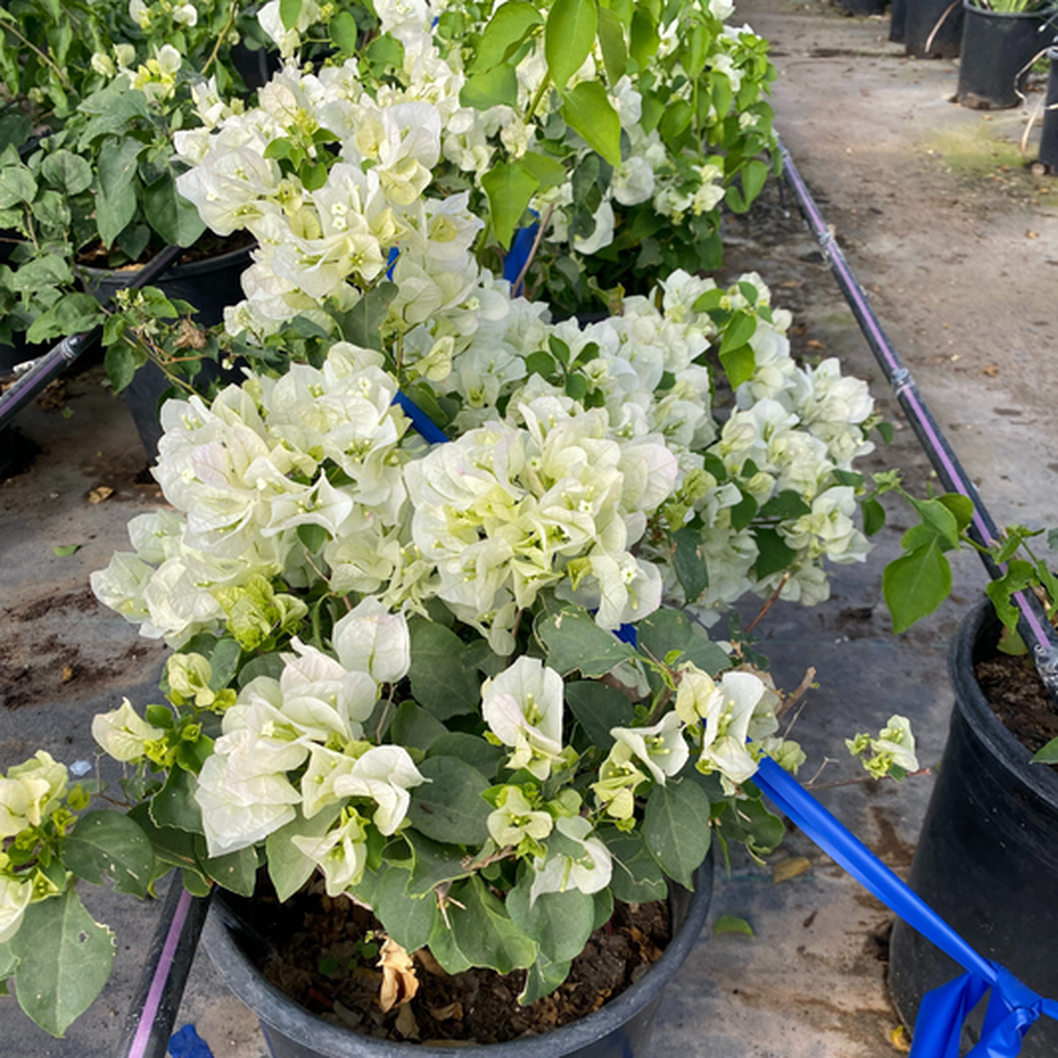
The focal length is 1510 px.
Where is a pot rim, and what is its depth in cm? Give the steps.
Position in the image: (525, 1047)
Edge pixels: (251, 1007), (671, 979)
Apparent size = √((671 − 251)² + (1007 − 979)²) = 421 px
Actual size ≈ 23.8 cm
Depth = focal length × actual size / apparent size = 1510 × 23.8 / 421 = 85.4 cm
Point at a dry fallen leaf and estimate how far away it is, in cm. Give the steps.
Position in the image: (396, 975)
Edge pixels: (392, 937), (397, 1005)
Apparent size = √((397 − 392)² + (1005 − 937)²) = 68 px
Actual size ≈ 4.1 cm
Depth = focal length × actual size / apparent size = 1510 × 4.1 / 68 = 91.0 cm
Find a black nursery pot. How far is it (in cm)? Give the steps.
Position in the image: (207, 312)
Edge pixels: (143, 449), (209, 259)
Apparent size = √((209 − 143)² + (449 − 259)²) = 201 px
Actual size ≈ 23.0 cm
Depth = focal length × actual size / apparent size = 1510 × 23.0 / 201 = 172.8 cm
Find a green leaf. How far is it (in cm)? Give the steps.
Position in the image: (60, 961)
Edge pixels: (52, 1035), (70, 890)
Apparent size = √((70 − 52)² + (1035 − 890)²) = 146 px
Actual size ≈ 6.9 cm
Depth = focal length × actual size / apparent size = 1510 × 6.9 / 146 = 71.4 cm
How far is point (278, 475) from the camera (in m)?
0.766
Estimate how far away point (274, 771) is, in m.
0.715
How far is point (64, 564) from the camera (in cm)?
170.1
